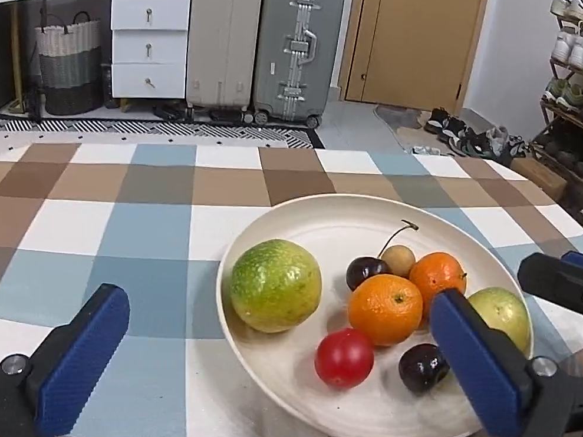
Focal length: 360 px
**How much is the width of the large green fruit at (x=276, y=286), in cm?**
4.8cm

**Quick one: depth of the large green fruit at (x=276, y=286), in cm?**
16.4cm

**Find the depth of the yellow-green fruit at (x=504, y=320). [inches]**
5.9in

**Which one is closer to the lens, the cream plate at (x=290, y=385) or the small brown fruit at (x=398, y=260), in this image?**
the cream plate

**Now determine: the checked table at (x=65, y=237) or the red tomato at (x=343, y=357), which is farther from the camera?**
the checked table

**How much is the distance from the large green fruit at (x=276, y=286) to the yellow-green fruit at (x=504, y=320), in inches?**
4.7in

